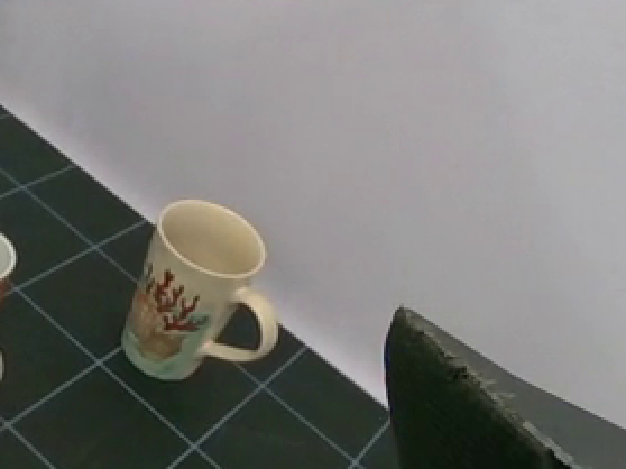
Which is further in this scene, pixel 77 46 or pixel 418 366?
pixel 77 46

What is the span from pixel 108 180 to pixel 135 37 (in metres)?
0.16

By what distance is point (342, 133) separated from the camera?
80.3cm

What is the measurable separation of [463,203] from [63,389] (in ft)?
1.22

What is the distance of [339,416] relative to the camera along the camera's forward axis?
0.83m

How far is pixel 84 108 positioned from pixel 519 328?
494 millimetres

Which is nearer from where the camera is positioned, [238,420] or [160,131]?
[238,420]

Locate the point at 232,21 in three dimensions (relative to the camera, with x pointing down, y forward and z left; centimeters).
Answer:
(-19.8, 81.1, 7.6)

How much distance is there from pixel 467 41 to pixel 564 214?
0.16 metres

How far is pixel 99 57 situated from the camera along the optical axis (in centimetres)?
89.4

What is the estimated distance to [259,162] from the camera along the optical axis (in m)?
0.85

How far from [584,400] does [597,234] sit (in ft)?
0.50

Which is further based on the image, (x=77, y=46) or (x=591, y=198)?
(x=77, y=46)

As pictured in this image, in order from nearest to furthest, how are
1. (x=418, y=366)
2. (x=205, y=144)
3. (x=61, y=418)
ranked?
1. (x=418, y=366)
2. (x=61, y=418)
3. (x=205, y=144)

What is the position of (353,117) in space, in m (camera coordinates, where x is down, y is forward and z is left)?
(-0.103, 0.791, -0.034)

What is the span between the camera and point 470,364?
0.402ft

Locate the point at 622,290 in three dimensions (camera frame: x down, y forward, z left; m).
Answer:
(0.044, 0.742, -0.243)

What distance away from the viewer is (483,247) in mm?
781

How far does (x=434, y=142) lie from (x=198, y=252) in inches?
8.68

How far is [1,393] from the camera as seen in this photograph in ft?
2.21

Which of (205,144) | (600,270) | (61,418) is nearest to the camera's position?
(61,418)

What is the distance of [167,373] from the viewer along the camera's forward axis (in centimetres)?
75.7

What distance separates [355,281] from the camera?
850 millimetres
